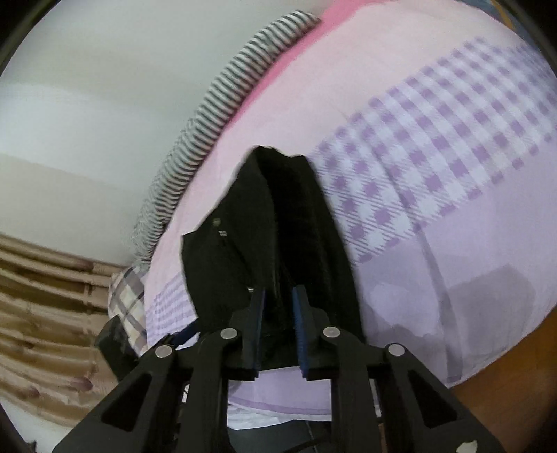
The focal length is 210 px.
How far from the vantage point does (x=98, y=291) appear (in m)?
0.91

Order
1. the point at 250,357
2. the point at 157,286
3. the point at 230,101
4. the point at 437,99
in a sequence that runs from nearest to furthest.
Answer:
the point at 250,357, the point at 437,99, the point at 230,101, the point at 157,286

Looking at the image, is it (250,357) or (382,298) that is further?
(382,298)

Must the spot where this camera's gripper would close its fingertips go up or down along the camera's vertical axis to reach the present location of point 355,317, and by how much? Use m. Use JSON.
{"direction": "down", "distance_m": 0.024}

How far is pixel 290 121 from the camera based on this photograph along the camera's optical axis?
27.0cm

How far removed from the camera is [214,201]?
0.39 metres

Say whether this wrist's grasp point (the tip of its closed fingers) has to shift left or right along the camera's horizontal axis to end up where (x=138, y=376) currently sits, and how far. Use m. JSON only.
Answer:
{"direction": "left", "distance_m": 0.051}

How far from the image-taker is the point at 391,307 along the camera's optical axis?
0.13m

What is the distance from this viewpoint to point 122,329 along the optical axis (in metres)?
0.22

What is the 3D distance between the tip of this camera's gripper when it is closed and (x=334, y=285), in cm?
5.1

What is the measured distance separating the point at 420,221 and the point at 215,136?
1.556ft

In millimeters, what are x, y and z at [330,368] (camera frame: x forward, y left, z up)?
(66, -19, -48)

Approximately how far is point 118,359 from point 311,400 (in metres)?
0.21

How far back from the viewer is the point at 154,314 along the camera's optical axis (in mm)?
612

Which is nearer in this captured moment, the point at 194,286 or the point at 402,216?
the point at 402,216

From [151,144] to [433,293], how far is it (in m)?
0.76

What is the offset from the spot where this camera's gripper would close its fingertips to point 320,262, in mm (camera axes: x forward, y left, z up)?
(35, -31, 16)

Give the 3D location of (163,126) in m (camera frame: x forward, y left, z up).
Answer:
(0.526, 0.352, 0.334)

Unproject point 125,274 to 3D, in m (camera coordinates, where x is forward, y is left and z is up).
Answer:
(0.863, 0.764, -0.194)

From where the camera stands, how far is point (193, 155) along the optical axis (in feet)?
1.56

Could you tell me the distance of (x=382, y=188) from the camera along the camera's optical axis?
15.8 centimetres

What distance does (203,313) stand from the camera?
0.27 metres

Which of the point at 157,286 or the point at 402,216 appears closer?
the point at 402,216

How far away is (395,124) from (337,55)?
0.593 feet

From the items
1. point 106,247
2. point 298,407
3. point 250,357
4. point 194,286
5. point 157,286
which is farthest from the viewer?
point 106,247

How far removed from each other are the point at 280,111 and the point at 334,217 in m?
0.21

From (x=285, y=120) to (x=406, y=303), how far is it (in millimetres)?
273
